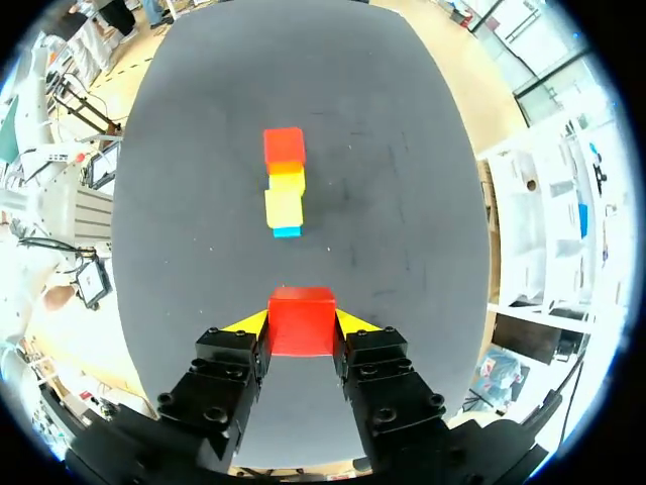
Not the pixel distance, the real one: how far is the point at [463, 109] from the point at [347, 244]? 181.2 cm
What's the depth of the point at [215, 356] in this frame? 6.7 cm
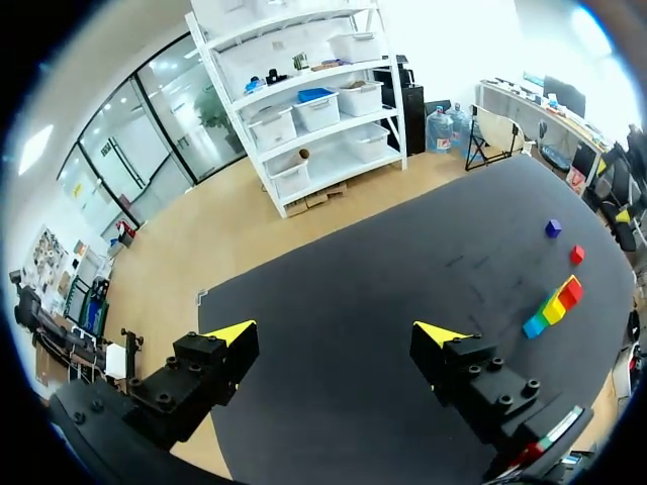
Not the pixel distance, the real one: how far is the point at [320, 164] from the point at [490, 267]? 159.6 cm
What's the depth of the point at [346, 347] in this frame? 30.7 cm
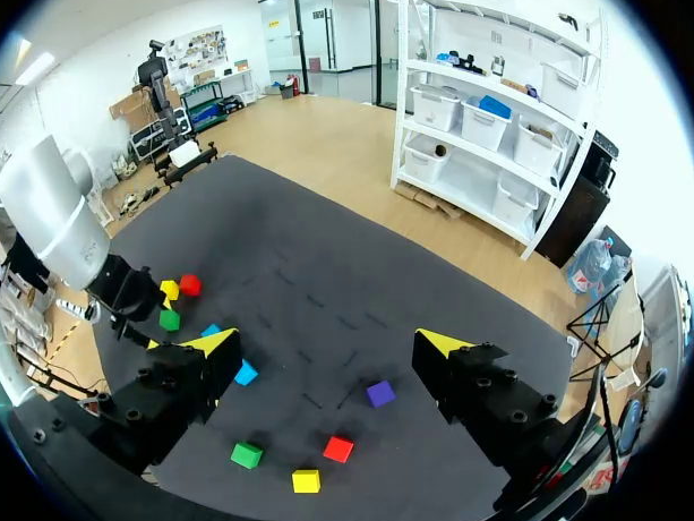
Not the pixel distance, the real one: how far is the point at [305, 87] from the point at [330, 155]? 232.9 cm
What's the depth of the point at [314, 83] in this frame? 313.2 cm
